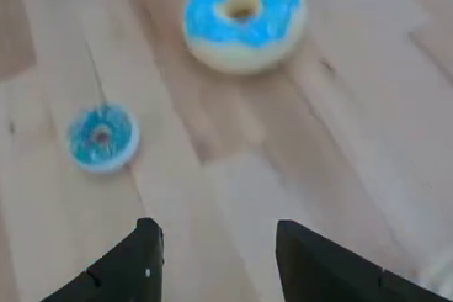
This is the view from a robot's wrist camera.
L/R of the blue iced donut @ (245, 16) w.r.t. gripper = Right
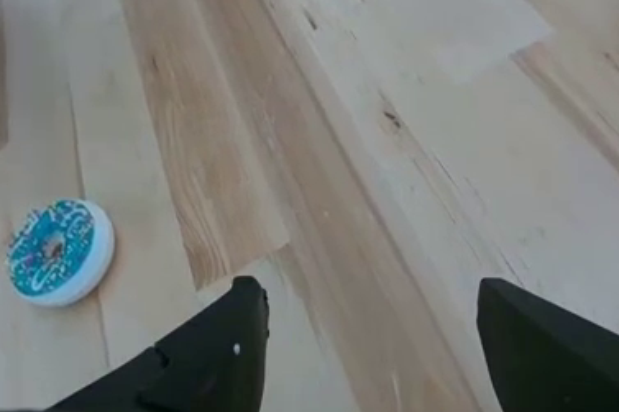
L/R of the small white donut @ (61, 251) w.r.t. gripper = Left
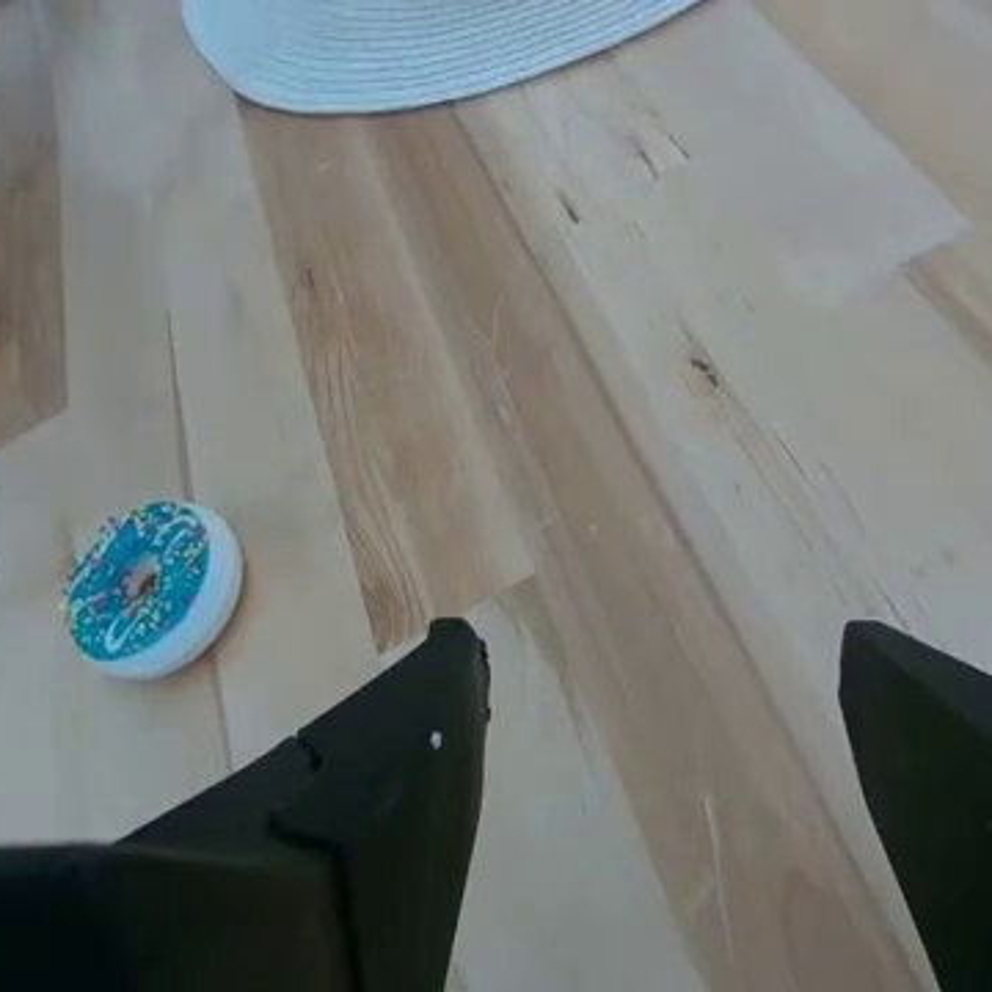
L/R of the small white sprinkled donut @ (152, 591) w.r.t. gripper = Left
